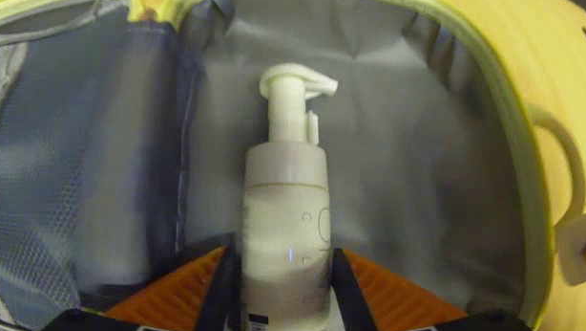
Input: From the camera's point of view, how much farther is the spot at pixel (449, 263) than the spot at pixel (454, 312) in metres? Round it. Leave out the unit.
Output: 0.07
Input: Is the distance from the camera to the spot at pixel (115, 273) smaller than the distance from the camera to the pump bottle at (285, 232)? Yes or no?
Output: Yes.
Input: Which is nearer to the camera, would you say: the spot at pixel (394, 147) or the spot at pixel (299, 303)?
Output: spot at pixel (299, 303)
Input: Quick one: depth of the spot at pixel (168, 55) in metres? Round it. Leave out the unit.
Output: 0.13
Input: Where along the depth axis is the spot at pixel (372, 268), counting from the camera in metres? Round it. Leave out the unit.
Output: 0.12
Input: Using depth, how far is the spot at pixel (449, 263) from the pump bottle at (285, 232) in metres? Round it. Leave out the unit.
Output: 0.11
